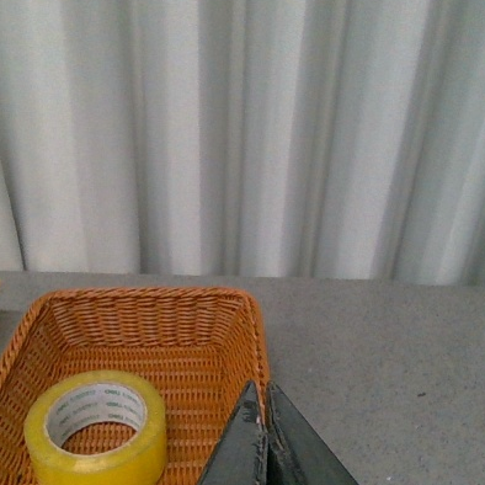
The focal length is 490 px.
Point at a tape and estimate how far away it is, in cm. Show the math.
Position in the image: (101, 483)
Endpoints: (26, 442), (165, 442)
Size in pixels = 165 - 26 = 139 px
Physical size: about 10.5 cm
Distance from the camera = focal length * physical size / size in pixels = 490 * 10.5 / 139 = 37.0 cm
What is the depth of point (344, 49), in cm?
59.9
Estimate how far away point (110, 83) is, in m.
0.593
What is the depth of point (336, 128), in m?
0.650
